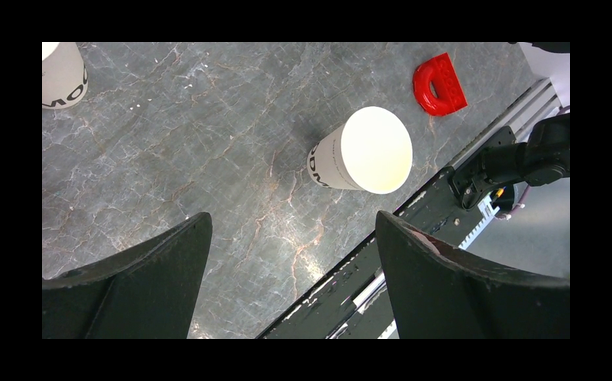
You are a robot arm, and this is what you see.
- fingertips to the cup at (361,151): 15.4 cm.
